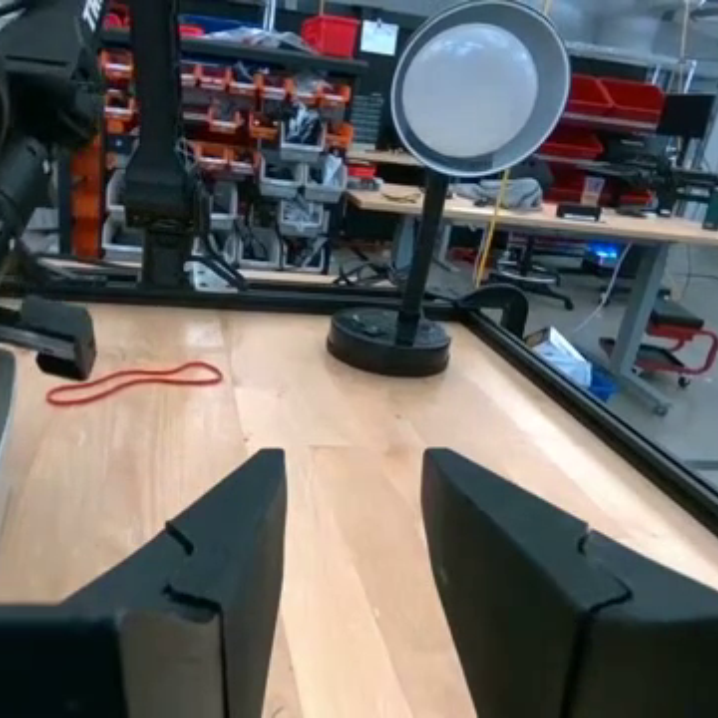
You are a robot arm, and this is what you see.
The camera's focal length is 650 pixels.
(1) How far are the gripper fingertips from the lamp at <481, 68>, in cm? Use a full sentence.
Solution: Measured from the fingertips, the lamp at <481, 68> is 43.0 cm away.
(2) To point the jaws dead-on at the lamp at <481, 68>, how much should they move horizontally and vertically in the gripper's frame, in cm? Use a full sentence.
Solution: The gripper should go 12.4 cm to the right and 8.9 cm up.
